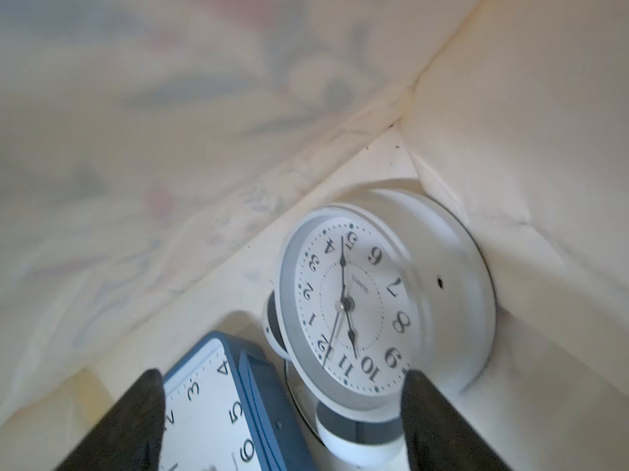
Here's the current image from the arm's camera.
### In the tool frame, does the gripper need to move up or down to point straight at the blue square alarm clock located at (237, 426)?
down

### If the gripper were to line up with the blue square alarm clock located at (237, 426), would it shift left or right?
left

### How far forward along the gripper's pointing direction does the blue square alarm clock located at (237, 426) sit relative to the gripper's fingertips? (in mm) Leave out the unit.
73

